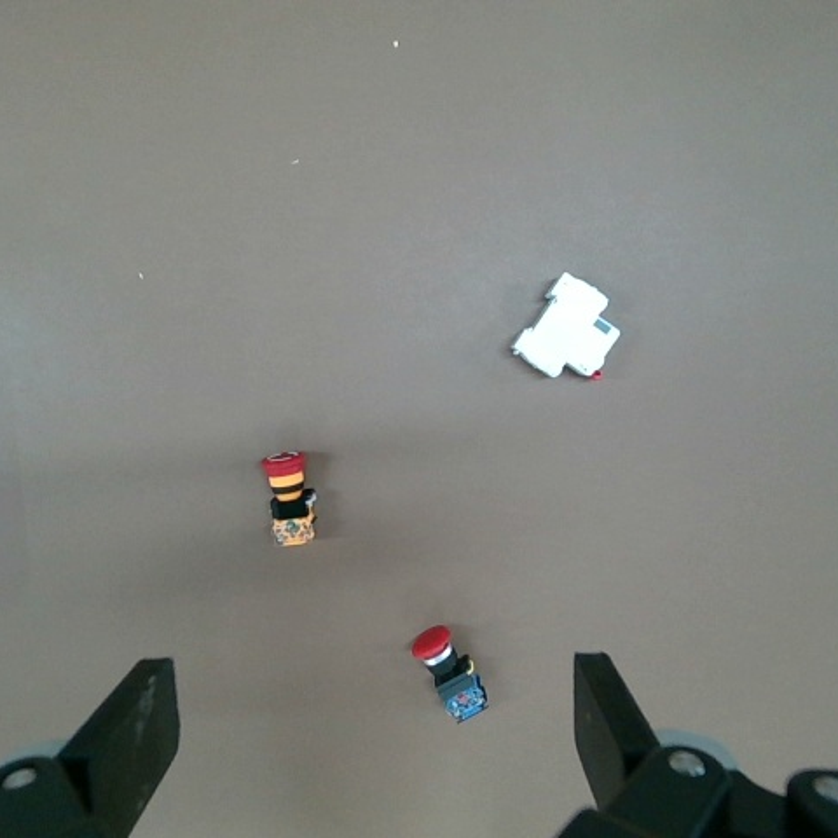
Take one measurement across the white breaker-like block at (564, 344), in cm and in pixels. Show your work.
True size ≈ 7.7 cm
Opposite edges: (546, 373), (599, 292)
Apparent size = √((599 − 546)² + (373 − 292)²) = 97 px
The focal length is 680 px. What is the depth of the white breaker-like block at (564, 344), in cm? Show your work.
Depth = focal length × true size ÷ apparent size = 680 × 7.7 ÷ 97 = 54.0 cm
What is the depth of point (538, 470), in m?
0.595
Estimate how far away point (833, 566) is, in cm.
59.4
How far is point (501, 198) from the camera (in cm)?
57.1
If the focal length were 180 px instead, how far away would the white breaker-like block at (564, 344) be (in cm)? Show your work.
Depth = focal length × true size ÷ apparent size = 180 × 7.7 ÷ 97 = 14.3 cm
